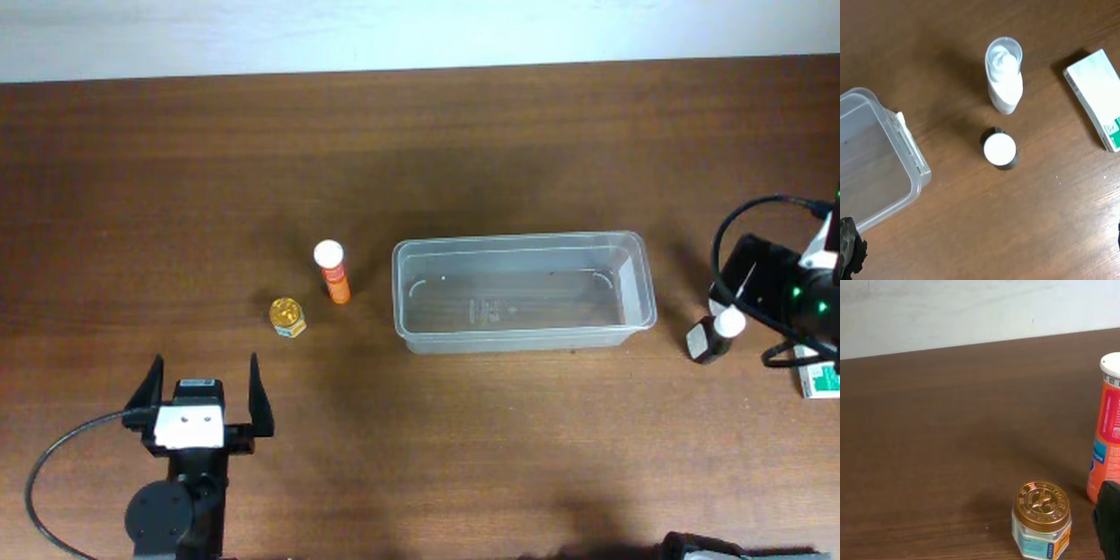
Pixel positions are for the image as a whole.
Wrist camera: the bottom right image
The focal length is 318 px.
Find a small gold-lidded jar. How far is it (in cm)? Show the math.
Location: (1042, 523)
Edges: (1012, 521), (1071, 521)
Size in pixels = 1071 - 1012 = 59 px
Real size ~ 4.2 cm
Depth = focal length * real size / size in pixels = 318 * 4.2 / 59 = 22.6 cm
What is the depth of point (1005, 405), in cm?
43.4
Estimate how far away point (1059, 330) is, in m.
0.620
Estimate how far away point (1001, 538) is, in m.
0.263
